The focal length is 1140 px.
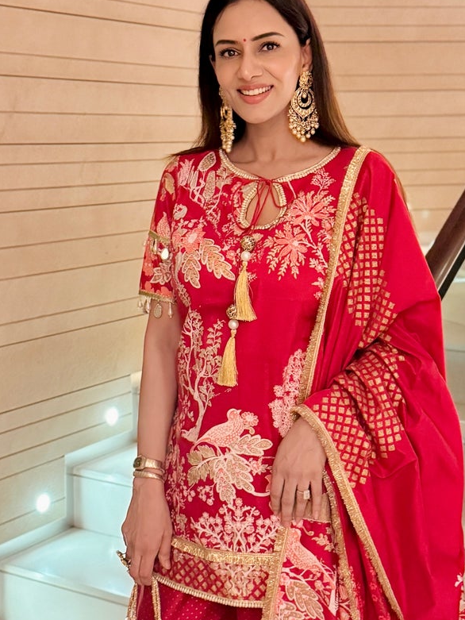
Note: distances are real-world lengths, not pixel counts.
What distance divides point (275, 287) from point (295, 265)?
0.15 feet

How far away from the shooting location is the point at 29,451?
3.31m

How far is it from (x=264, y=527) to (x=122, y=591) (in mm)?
1277

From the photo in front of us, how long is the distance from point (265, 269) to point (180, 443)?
0.33m

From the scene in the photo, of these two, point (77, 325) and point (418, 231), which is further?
point (418, 231)

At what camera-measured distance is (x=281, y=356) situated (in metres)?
1.79

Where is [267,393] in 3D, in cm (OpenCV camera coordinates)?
(5, 13, 179)

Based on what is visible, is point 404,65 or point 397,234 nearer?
point 397,234

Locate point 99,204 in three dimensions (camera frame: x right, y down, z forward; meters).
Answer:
(-0.41, -0.32, 3.56)

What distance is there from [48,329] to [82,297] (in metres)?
0.19

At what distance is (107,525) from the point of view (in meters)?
3.39

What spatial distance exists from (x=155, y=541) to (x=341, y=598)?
0.32m

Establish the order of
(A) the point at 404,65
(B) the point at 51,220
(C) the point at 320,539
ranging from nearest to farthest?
(C) the point at 320,539
(B) the point at 51,220
(A) the point at 404,65

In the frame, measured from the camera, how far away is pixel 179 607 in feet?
6.14

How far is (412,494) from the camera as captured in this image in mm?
1768

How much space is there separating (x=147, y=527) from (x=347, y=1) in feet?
10.8

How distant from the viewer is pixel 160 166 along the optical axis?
12.8 feet

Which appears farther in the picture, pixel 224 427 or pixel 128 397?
pixel 128 397

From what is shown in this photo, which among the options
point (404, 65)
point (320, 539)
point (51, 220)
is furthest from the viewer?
point (404, 65)

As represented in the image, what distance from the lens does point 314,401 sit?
5.73ft

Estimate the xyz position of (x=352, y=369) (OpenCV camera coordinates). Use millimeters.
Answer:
(190, 95, 1793)

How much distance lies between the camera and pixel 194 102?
406 centimetres

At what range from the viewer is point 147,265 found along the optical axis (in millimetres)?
1966
